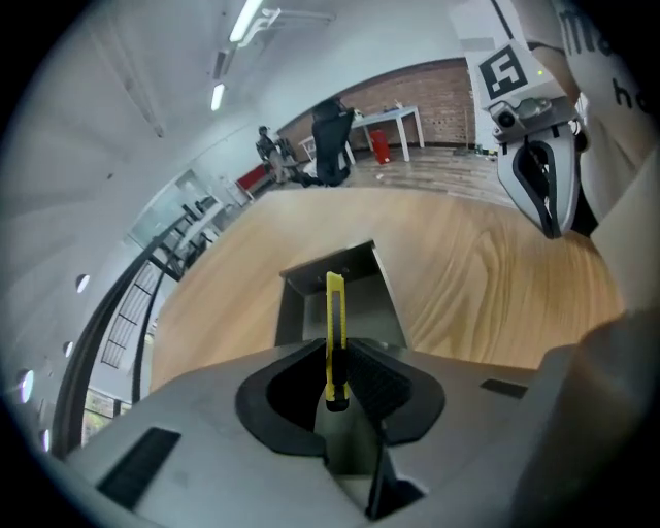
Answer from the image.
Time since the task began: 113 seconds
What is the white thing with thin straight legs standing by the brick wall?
It's a white table.
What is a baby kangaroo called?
A joey
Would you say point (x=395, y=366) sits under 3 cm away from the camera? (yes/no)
no
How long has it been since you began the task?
It has been 113 seconds since I began the task.
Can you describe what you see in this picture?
My gripper is holding a yellow and black utility knife over an open grey box on a wooden table, with another robot gripper at the upper right and a room with a desk and chair behind.
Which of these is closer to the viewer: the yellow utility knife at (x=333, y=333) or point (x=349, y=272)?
yellow utility knife at (x=333, y=333)
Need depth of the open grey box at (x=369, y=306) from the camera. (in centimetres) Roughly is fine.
17
